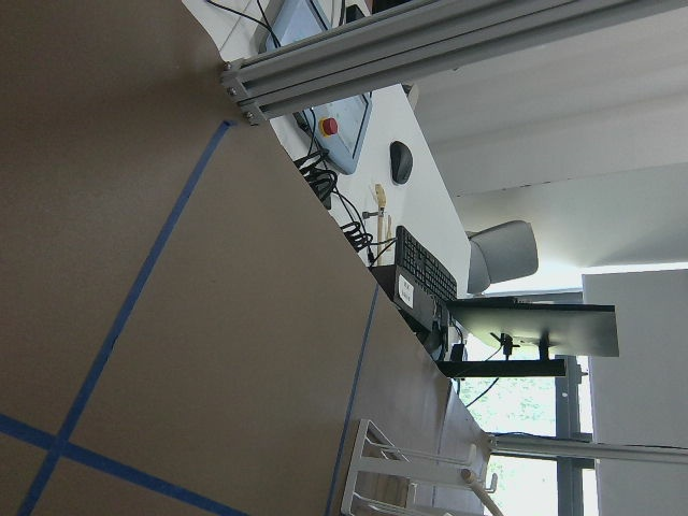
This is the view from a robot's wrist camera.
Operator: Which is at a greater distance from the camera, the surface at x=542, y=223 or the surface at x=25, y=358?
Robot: The surface at x=542, y=223
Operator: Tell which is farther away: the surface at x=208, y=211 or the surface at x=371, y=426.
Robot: The surface at x=371, y=426
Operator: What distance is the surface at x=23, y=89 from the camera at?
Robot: 35.0 cm
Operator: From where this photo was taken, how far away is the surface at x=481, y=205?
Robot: 243.4 cm
